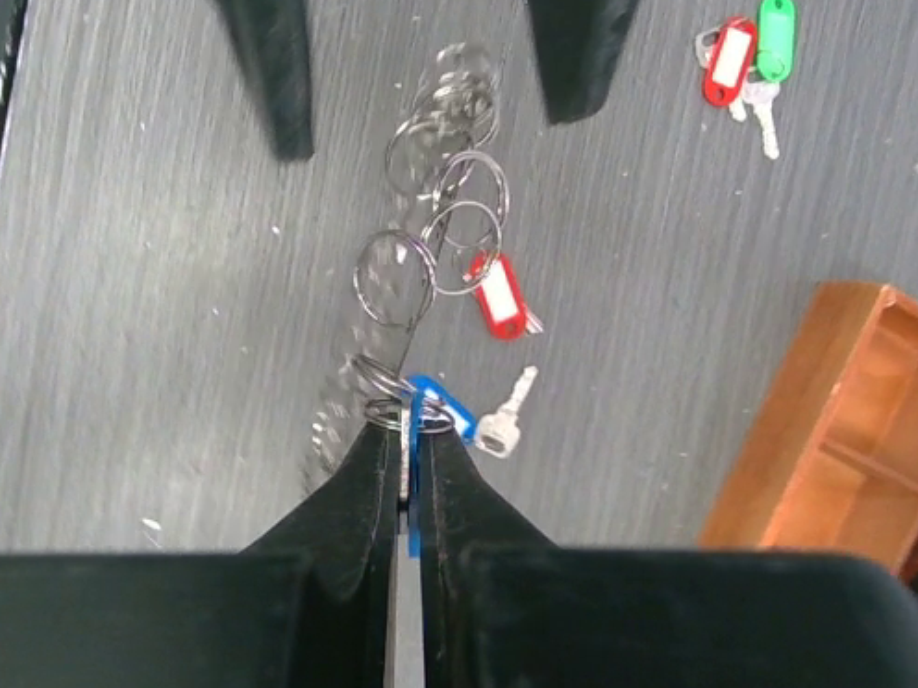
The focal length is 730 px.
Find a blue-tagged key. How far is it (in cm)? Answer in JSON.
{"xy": [441, 394], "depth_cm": 38.1}
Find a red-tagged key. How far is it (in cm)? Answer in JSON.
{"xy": [733, 52], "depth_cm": 39.5}
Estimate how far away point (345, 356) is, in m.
0.37
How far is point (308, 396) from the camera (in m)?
0.37
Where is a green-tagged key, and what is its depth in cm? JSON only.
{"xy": [778, 13], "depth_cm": 39.9}
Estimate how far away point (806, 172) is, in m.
0.42
